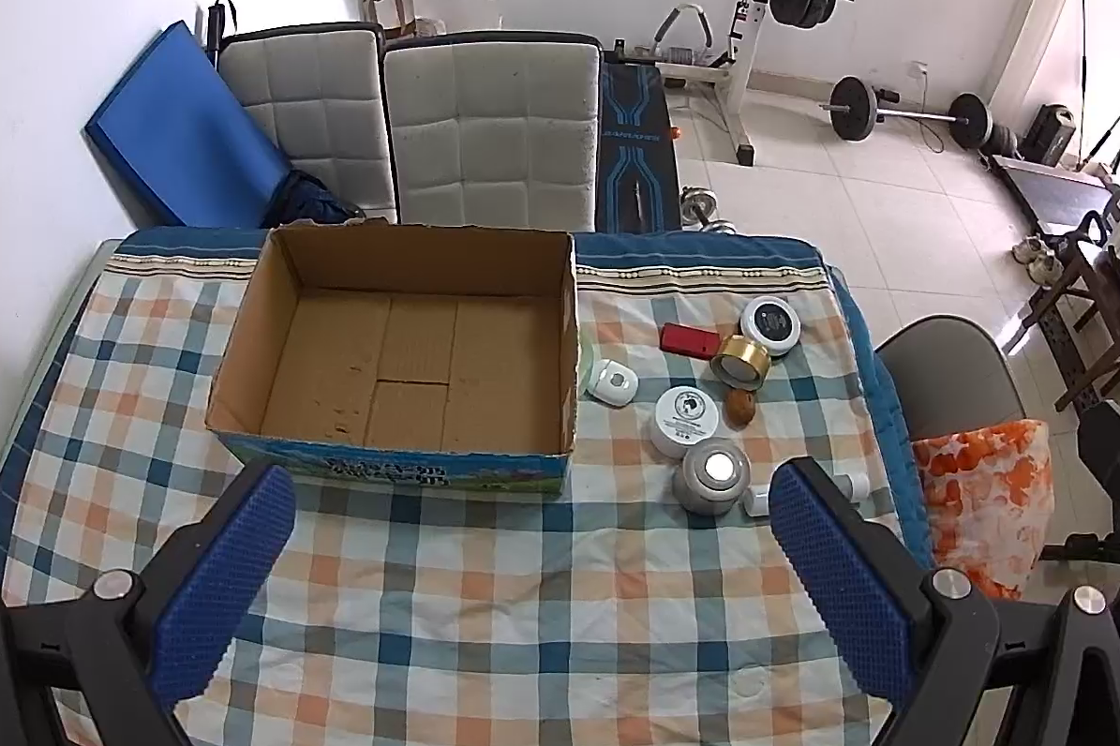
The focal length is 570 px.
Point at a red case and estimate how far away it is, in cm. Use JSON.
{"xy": [691, 342], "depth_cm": 63.1}
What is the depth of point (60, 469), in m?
0.487
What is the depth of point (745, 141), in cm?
207.2
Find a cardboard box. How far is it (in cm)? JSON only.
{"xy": [388, 355], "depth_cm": 61.6}
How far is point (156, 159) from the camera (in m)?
0.841
